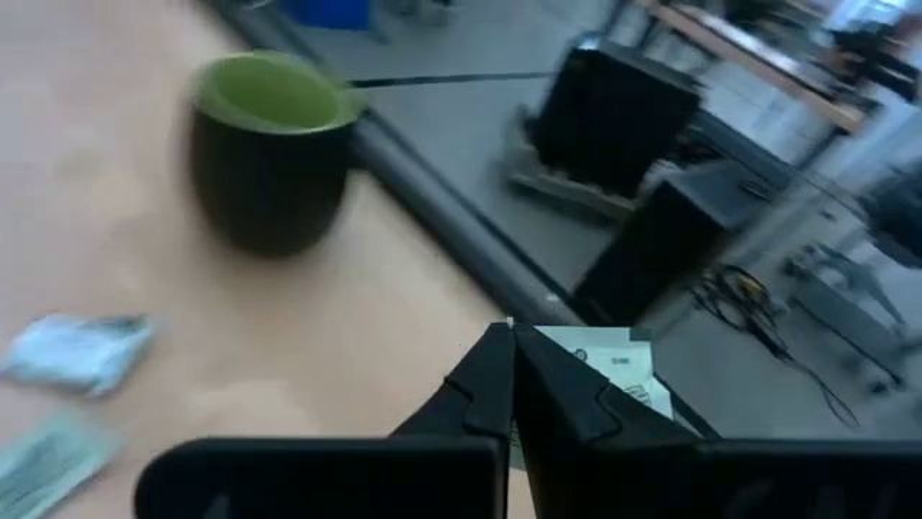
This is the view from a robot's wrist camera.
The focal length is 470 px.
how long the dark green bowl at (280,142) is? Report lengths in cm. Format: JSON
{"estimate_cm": 12.5}
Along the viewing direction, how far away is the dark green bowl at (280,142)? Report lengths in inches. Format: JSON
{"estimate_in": 9.6}
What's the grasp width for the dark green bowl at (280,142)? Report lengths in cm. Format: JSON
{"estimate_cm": 8.9}
